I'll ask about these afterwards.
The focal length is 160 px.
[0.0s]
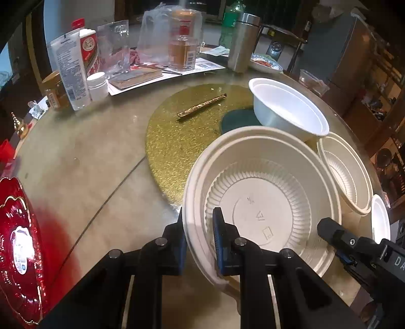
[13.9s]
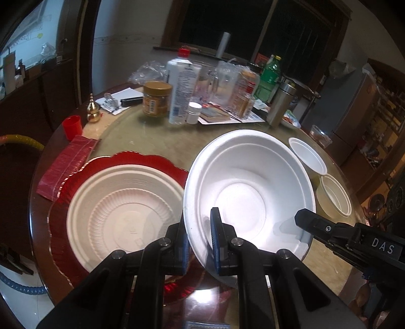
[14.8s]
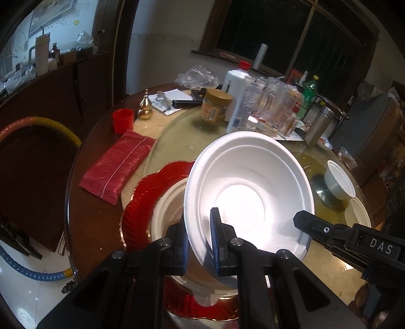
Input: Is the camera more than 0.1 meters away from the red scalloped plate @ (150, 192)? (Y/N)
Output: Y
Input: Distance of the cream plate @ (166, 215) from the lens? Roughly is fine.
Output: 0.15 meters
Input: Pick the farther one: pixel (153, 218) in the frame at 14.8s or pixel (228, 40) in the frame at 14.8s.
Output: Pixel (228, 40) in the frame at 14.8s
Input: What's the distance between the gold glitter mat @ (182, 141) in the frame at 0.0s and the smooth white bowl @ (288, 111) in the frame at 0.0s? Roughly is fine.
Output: 0.21 meters
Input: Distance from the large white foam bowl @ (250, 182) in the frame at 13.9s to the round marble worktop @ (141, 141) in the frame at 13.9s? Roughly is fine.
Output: 0.27 meters
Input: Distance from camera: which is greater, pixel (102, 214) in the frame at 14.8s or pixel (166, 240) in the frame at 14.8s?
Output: Pixel (102, 214) in the frame at 14.8s
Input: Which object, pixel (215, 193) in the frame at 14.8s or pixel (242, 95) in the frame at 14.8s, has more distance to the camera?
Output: Pixel (242, 95) in the frame at 14.8s
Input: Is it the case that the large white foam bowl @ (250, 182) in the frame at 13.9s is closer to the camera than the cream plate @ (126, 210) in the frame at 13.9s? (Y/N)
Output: Y
